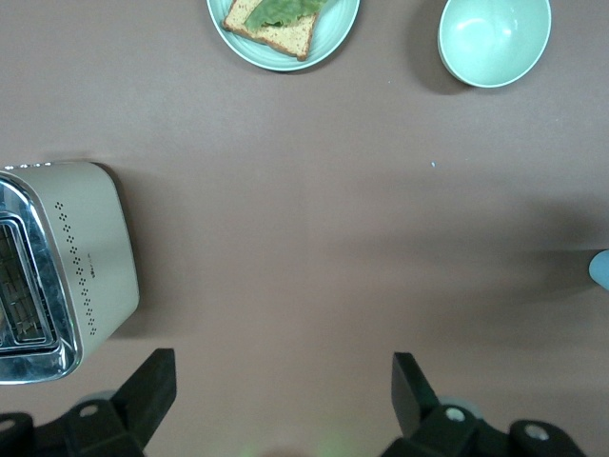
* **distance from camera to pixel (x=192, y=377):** 63 centimetres
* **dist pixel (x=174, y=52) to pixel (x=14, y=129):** 26 centimetres
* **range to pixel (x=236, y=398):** 64 centimetres
